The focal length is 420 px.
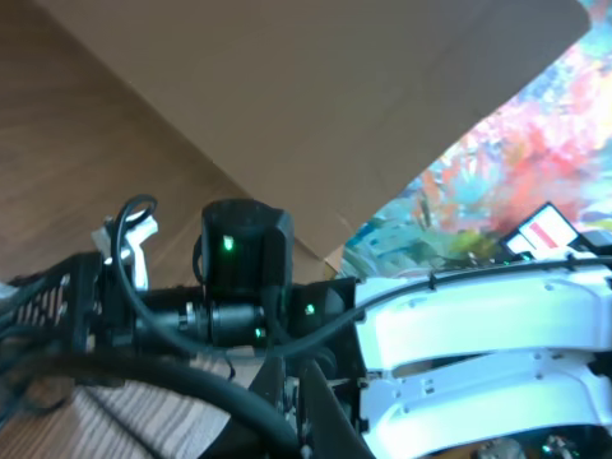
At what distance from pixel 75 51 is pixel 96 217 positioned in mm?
413

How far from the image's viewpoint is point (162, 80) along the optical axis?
80.4 centimetres

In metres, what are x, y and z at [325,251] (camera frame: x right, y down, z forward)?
(0.044, 0.050, 0.933)

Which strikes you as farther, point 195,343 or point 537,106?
point 537,106

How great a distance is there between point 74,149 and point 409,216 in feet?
7.032

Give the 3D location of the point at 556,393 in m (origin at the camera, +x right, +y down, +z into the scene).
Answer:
(0.188, 0.123, 0.313)

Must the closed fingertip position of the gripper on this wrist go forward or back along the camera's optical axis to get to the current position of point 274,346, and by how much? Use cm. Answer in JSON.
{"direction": "forward", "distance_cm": 21.7}

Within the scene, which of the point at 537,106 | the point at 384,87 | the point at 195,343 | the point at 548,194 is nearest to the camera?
the point at 195,343

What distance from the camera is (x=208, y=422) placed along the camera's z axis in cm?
45.9

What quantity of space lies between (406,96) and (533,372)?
22.33 inches

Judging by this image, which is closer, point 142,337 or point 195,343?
point 142,337

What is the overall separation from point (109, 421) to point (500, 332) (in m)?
0.352

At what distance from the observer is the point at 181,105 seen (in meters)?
0.819

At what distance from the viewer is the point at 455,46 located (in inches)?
28.32

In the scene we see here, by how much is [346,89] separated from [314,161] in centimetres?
15.1

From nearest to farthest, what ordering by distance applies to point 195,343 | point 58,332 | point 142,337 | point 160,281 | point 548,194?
1. point 58,332
2. point 142,337
3. point 195,343
4. point 160,281
5. point 548,194

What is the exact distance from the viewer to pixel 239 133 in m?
0.831

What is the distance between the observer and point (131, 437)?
1.271 ft

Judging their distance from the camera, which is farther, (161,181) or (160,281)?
(161,181)

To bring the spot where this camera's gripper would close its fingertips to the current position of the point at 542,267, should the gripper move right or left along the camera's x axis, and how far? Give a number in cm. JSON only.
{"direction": "right", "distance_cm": 17.8}

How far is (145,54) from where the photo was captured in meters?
0.784

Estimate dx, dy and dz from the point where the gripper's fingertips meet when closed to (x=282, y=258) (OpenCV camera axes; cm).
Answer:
(-1.4, -1.3, 21.5)

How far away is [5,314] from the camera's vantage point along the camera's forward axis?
0.859 feet

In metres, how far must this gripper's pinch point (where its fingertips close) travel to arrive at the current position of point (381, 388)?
0.285

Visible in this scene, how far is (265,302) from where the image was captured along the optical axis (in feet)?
1.040

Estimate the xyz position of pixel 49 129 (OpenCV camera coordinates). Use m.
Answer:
(-0.364, -0.142, 0.572)

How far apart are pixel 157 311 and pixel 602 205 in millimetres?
2641
